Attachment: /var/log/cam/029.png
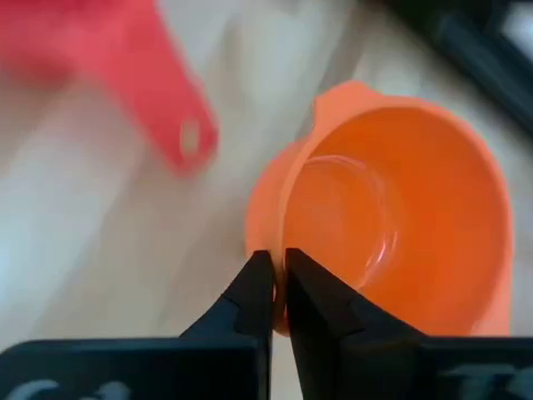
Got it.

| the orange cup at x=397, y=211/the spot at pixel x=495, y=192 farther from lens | The orange cup at x=397, y=211 |
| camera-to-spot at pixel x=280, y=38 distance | 21.8 centimeters |
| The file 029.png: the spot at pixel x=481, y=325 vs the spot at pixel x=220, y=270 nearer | The spot at pixel x=481, y=325 |
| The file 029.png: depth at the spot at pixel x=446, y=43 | 27.5 centimeters |
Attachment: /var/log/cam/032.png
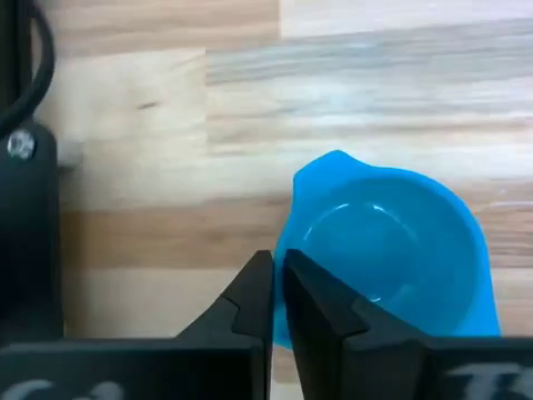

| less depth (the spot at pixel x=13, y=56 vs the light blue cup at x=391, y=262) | The light blue cup at x=391, y=262 |
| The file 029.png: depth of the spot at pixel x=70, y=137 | 15.3 centimeters |
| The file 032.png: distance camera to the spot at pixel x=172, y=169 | 15.6 centimeters |
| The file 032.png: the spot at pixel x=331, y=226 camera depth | 12.8 centimeters |
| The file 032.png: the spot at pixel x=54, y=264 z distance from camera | 12.7 centimeters |
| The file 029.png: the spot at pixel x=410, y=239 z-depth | 15.3 centimeters |
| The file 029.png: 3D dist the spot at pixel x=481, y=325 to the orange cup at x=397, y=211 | 5.2 centimeters |
